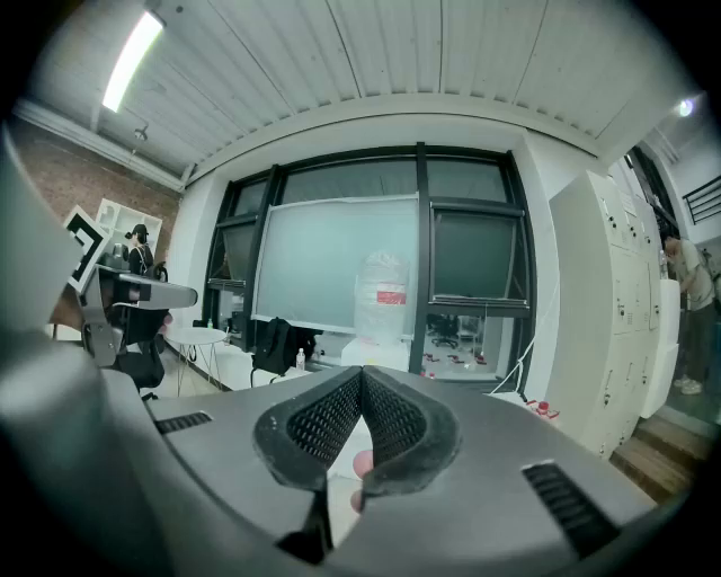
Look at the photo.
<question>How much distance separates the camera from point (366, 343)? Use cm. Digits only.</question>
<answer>76.5</answer>
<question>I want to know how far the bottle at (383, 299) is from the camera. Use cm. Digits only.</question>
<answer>74.8</answer>
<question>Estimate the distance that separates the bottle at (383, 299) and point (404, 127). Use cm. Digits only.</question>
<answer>155.7</answer>
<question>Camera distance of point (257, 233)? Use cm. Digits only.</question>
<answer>163.0</answer>
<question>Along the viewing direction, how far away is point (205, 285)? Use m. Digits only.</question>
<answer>1.781</answer>
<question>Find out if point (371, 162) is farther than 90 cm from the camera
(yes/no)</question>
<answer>Yes.</answer>
